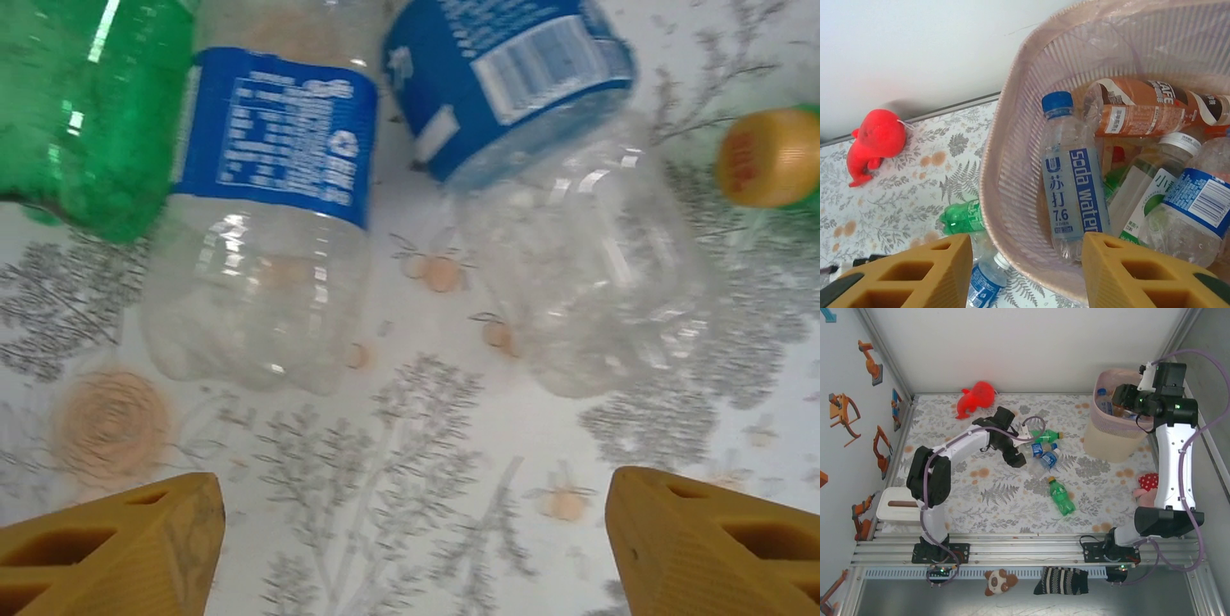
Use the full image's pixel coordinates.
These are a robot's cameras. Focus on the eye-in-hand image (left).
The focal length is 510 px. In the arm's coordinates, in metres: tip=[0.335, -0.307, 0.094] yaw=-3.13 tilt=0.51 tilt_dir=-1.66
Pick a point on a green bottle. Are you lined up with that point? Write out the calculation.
Green bottle: pixel (77, 115)
Going straight down, the gripper lands at: (402, 422)
Offset right in the picture ≈ -0.086 m
Offset up in the picture ≈ 0.090 m
Picture right, in the arm's axes = (cos(yaw), sin(yaw)) = (cos(-3.13), sin(-3.13)) = (-1.000, -0.012)
Picture up, in the arm's axes = (-sin(yaw), cos(yaw)) = (0.012, -1.000)
Move = offset right · picture right + offset up · picture up = -0.086 · (-1.000, -0.012) + 0.090 · (0.012, -1.000) = (0.087, -0.089) m
Goal = tip + move = (0.335, -0.307) + (0.087, -0.089) = (0.422, -0.396) m
Length of the move = √(0.087² + (-0.089)²) = 0.124 m
Lined up (within 0.02 m)? 0.124 ≥ 0.02, so no
